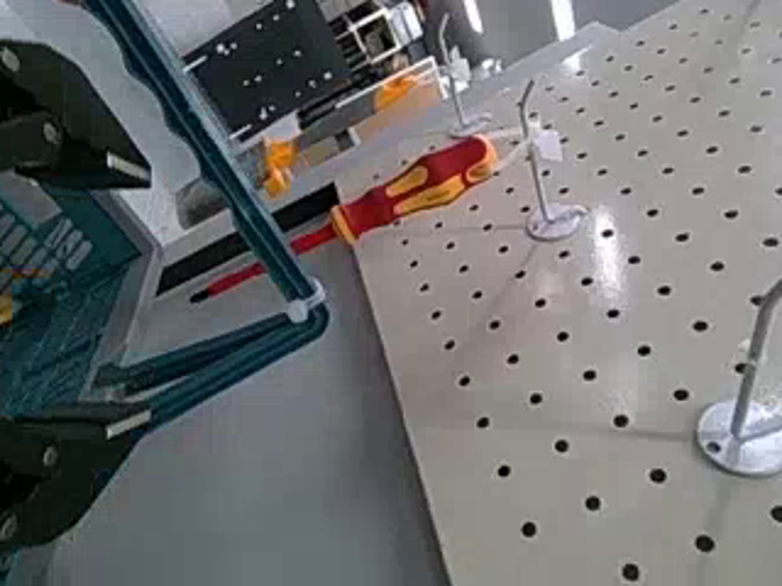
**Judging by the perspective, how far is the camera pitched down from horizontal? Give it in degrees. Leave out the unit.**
39

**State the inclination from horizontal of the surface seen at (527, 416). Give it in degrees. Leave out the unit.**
0

